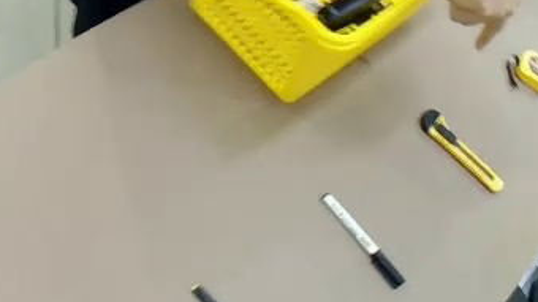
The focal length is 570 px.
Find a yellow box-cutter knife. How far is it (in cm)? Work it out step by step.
Pixel: (434, 124)
Endpoints: (423, 114), (499, 190)
Size in pixels = √((499 - 423)² + (190 - 114)²) = 107 px
True size ≈ 14.6 cm
Depth = focal length × true size / size in pixels = 570 × 14.6 / 107 = 77.8 cm
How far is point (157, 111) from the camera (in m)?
0.652
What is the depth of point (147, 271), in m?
0.587
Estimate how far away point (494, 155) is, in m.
0.760
